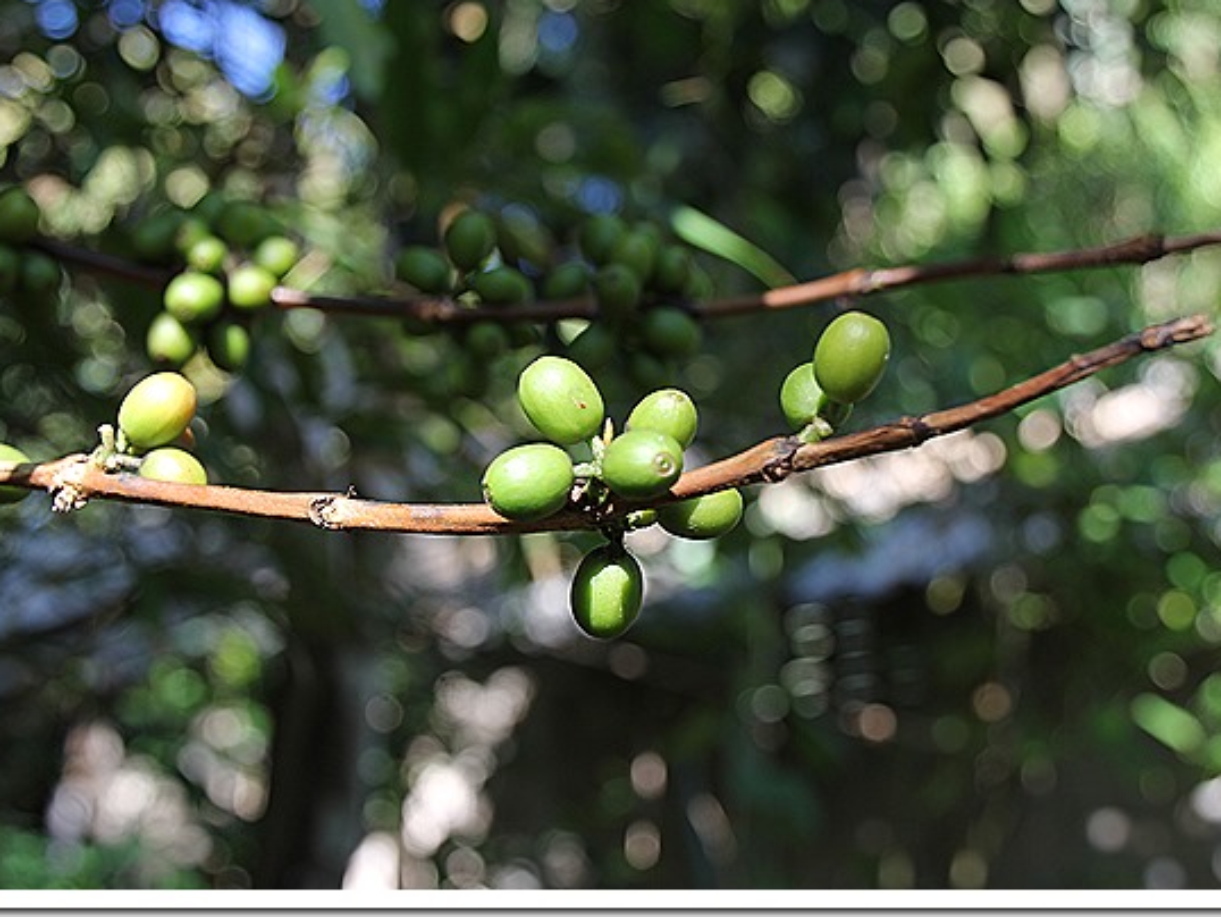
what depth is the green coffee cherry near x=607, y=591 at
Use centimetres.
33.7 cm
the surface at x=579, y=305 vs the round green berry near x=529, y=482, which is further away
The surface at x=579, y=305
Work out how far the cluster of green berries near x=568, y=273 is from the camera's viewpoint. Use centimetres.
47.1 cm
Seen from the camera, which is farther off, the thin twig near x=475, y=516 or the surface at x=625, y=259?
The surface at x=625, y=259
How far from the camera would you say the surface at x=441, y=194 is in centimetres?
61.4 cm
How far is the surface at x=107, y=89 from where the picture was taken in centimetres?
62.1 cm
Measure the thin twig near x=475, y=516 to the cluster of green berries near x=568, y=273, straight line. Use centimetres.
16.3 cm
